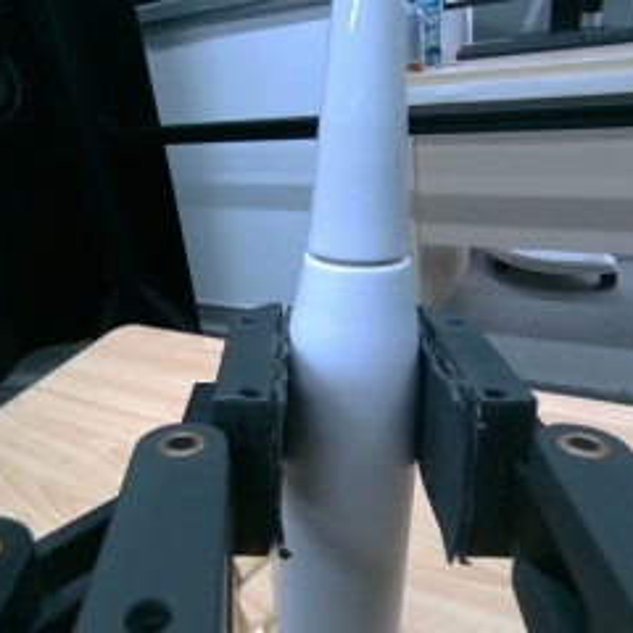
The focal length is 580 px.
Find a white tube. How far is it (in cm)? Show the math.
Location: (354, 323)
Edge pixels: (291, 314), (415, 319)
Size in the image = √((415 − 291)² + (319 − 314)²) = 124 px
Real size ≈ 2.0 cm
Distance = focal length × real size ÷ size in the image = 580 × 2.0 ÷ 124 = 9.4 cm
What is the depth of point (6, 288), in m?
1.436
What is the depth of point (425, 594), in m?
0.322
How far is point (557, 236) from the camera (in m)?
1.299
